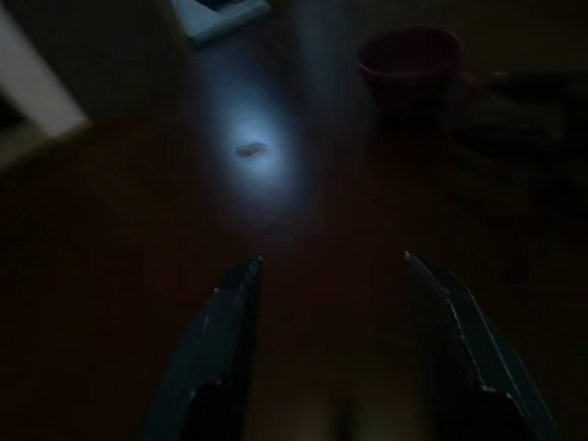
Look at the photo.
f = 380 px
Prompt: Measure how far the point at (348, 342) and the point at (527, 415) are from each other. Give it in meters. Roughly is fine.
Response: Just about 0.18 meters.

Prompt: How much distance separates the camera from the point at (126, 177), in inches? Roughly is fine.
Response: Approximately 16 inches.

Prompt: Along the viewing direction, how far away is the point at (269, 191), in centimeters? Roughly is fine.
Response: Roughly 34 centimeters.

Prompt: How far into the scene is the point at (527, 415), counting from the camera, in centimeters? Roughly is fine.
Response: Somewhere near 6 centimeters.

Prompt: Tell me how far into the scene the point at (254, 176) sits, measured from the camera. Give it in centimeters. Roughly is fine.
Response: It's roughly 36 centimeters from the lens.

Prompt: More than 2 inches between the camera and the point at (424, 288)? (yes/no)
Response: yes

